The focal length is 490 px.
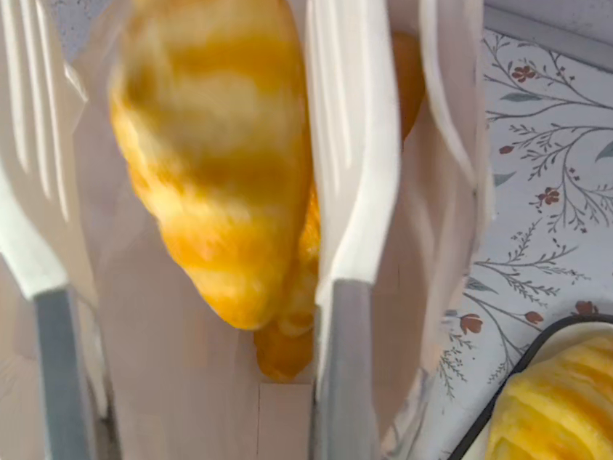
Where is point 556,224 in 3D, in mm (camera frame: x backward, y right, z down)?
(-410, 184, -1)

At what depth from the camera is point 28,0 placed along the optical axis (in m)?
0.09

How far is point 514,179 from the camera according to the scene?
430 mm

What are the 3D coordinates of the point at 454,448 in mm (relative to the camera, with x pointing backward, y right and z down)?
(-352, 100, 144)

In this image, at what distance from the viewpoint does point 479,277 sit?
401 mm

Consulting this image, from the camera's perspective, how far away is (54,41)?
0.352ft

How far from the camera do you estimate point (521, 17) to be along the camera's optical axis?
0.49 meters

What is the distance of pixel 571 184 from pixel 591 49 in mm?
124

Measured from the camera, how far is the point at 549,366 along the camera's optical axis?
324 mm

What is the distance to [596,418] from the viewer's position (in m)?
0.30

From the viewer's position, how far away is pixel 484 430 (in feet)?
1.16

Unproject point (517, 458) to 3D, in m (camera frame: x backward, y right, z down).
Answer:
(-0.299, 0.120, 0.127)

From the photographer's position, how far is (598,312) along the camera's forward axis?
38.0 centimetres
